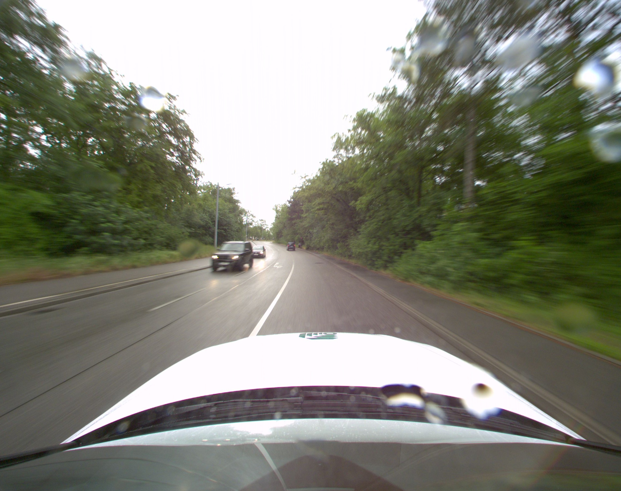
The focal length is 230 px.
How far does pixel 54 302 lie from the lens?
6271mm

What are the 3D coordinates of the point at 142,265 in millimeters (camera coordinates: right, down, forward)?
(-10444, 1306, 14111)

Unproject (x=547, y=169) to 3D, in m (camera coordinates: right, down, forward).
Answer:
(5.89, -1.87, 5.90)

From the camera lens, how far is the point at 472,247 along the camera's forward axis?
7.54 metres

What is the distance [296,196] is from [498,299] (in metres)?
17.4

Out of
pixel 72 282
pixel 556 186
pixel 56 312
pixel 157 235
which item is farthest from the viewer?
pixel 157 235

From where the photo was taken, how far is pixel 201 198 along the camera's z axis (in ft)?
144

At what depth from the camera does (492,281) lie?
6.18 metres

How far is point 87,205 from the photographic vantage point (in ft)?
44.7

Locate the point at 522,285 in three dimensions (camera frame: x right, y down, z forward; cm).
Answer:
(485, 96, 542)

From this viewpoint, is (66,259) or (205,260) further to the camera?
(205,260)

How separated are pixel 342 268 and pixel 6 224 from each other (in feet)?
53.0

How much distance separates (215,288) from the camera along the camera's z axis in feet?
28.3

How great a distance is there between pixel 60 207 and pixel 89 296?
23.9 ft

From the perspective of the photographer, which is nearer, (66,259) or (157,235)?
(66,259)

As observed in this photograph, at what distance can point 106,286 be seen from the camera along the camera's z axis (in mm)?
8303

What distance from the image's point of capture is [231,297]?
7103 millimetres

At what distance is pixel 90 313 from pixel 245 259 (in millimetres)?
9960

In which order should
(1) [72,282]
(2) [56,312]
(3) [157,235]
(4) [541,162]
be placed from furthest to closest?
1. (3) [157,235]
2. (1) [72,282]
3. (2) [56,312]
4. (4) [541,162]

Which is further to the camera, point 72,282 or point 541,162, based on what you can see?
point 72,282

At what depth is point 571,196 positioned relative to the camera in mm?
6429

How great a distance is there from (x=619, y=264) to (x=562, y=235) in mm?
1423

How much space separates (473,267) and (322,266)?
1110cm
